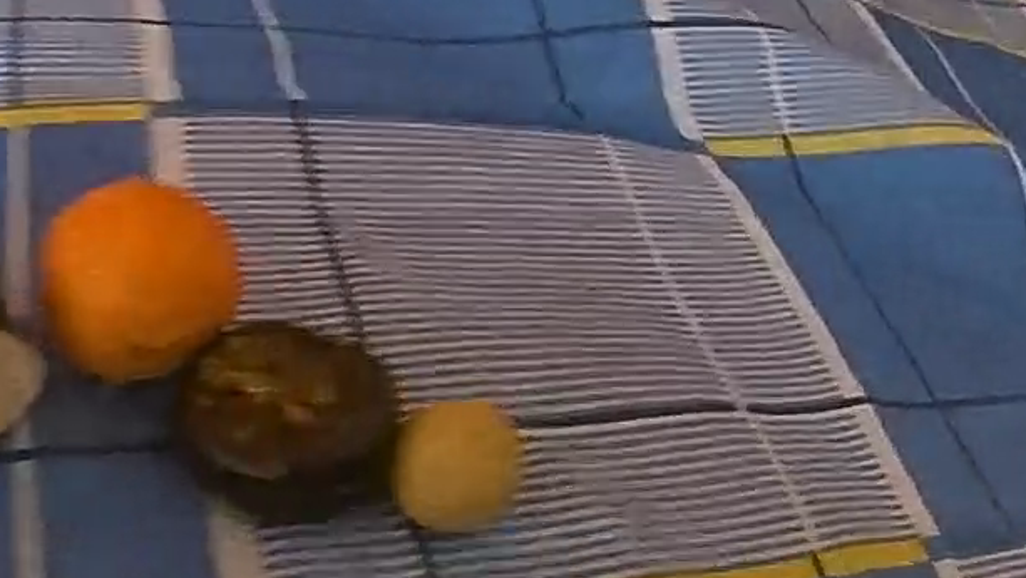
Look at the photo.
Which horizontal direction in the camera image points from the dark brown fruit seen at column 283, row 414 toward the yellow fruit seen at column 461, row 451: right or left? Right
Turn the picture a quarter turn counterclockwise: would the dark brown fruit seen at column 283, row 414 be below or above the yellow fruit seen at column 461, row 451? Below
